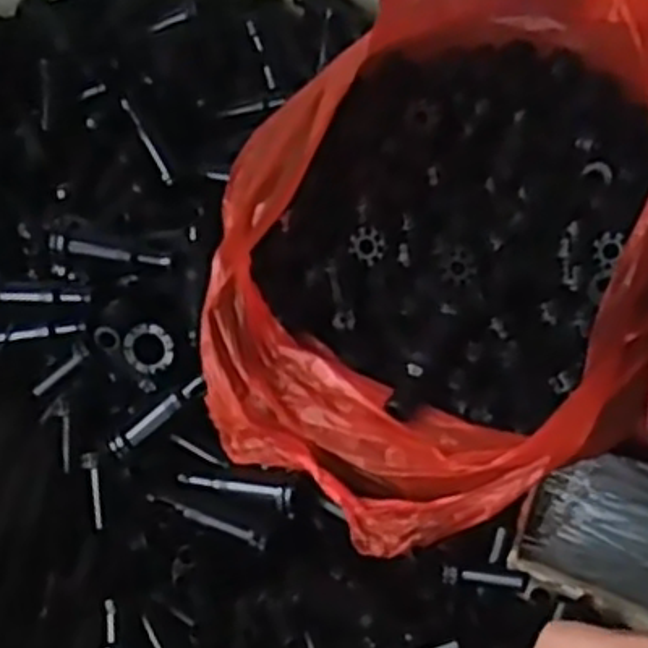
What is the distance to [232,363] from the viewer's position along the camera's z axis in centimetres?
44.5

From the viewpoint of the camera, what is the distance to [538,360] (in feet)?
1.514

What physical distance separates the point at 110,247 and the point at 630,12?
27.8 cm

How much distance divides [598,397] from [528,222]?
10.6cm

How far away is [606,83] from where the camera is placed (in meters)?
0.536

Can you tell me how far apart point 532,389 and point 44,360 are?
0.259m

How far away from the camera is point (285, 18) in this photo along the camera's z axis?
68.1 cm

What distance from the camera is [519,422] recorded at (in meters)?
0.450

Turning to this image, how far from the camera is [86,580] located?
43.3 centimetres

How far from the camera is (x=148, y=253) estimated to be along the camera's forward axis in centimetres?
51.5

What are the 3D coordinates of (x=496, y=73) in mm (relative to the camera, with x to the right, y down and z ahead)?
(94, -134, 538)

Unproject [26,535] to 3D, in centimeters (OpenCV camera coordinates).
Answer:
(-14.4, 10.3, 44.8)

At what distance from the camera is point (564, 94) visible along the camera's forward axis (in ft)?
1.749

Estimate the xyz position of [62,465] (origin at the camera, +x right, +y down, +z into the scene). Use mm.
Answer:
(-134, 74, 476)

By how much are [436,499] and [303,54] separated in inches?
13.56

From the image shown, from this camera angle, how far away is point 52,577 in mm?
428
